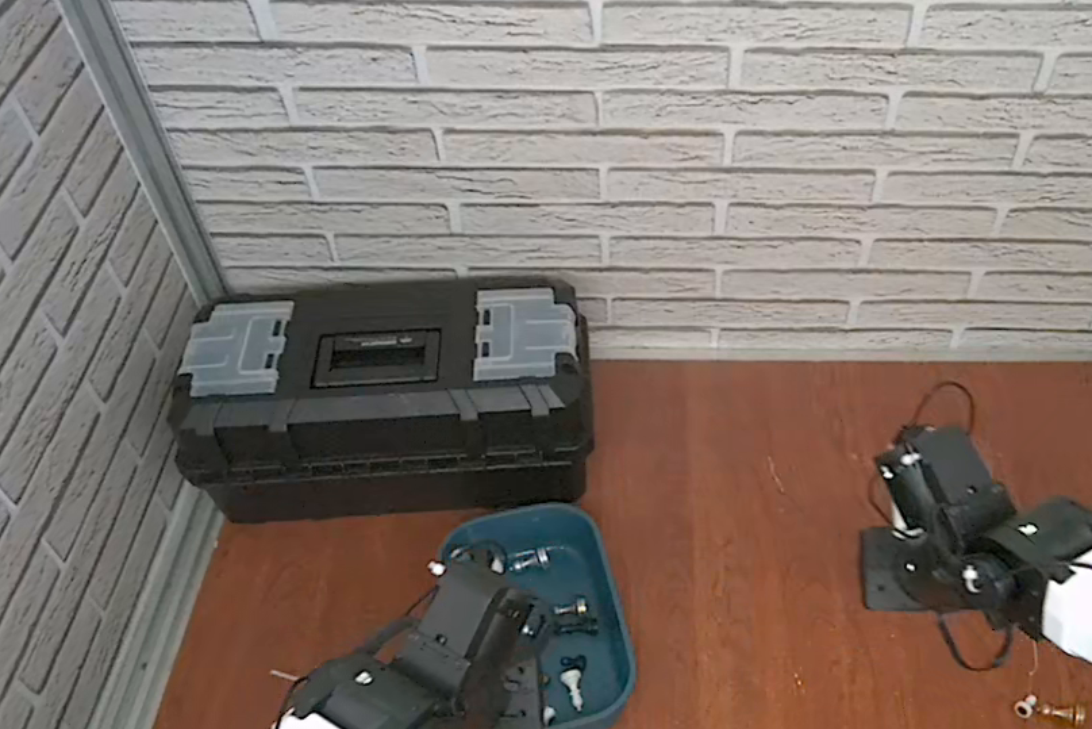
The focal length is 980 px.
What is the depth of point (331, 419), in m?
0.952
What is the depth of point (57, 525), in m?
0.897
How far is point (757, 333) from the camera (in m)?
1.246
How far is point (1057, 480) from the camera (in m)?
1.116
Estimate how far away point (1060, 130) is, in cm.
102.9
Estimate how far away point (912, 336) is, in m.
1.254
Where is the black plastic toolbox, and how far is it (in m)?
(366, 396), 0.948 m
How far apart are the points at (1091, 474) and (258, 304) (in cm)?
93.5
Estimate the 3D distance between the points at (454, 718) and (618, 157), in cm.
66.9
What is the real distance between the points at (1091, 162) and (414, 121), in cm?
72.6
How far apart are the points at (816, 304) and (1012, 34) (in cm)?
37.5
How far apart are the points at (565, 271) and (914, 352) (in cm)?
46.0
